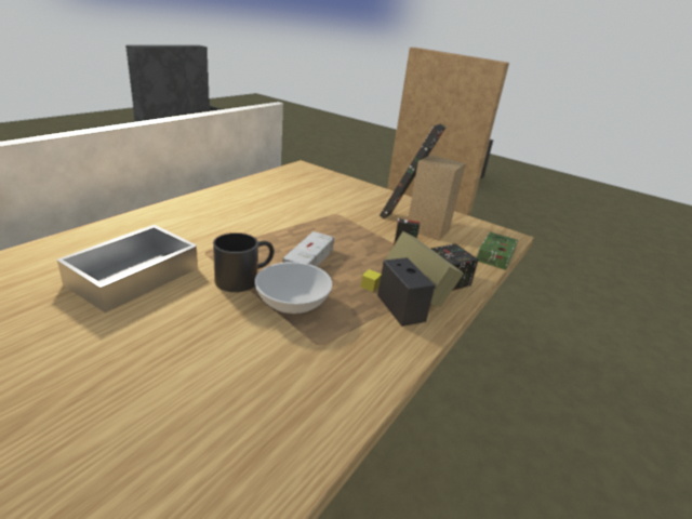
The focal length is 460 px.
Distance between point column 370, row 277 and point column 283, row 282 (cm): 15.5 cm
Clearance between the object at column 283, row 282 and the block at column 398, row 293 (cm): 9.1 cm
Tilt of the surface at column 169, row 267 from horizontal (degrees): 90°
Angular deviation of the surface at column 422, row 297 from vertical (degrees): 0°
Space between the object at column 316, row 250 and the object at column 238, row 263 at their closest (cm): 1.7 cm
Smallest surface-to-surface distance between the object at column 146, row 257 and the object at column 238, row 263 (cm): 4.4 cm
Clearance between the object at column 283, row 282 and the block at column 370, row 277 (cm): 7.4 cm
